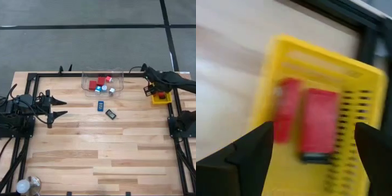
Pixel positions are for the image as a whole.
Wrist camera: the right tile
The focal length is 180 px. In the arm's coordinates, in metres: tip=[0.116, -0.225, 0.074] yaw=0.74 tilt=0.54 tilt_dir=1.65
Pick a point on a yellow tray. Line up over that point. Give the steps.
Yellow tray: pixel (358, 98)
Where the gripper would land: (291, 122)
Gap right in the image: about 0.079 m
Gap up in the image: about 0.024 m
Image right, in the arm's axes = (cos(yaw), sin(yaw)) = (cos(0.74), sin(0.74)) = (0.738, 0.674)
Image up, in the arm's axes = (-sin(yaw), cos(yaw)) = (-0.674, 0.738)
Move = gap right * image right + gap up * image up = 0.079 * (0.738, 0.674) + 0.024 * (-0.674, 0.738) = (0.042, 0.071) m
Target = tip + move = (0.116, -0.225) + (0.042, 0.071) = (0.158, -0.154) m
Length of the move = sqrt(0.042^2 + 0.071^2) = 0.082 m
Lined up before the move (within 0.02 m)? 0.082 >= 0.02, so no
